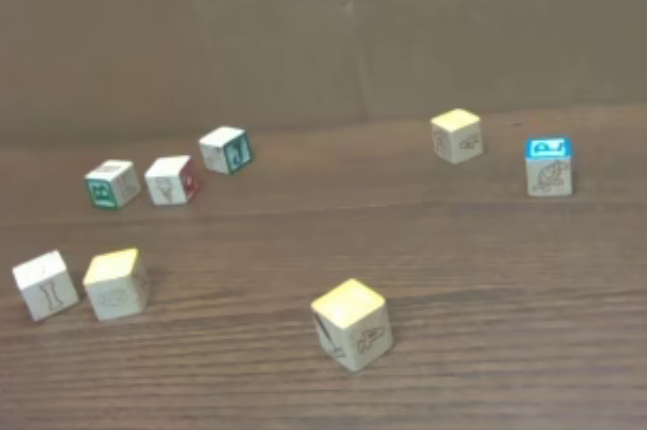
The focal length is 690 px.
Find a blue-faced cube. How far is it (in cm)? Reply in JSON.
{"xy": [550, 150], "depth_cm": 46.6}
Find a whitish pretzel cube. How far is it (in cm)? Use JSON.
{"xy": [350, 309], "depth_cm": 35.6}
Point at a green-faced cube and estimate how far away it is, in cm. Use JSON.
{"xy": [228, 152], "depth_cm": 59.1}
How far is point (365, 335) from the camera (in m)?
0.355
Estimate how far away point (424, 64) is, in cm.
61.3
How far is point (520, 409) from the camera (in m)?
0.315
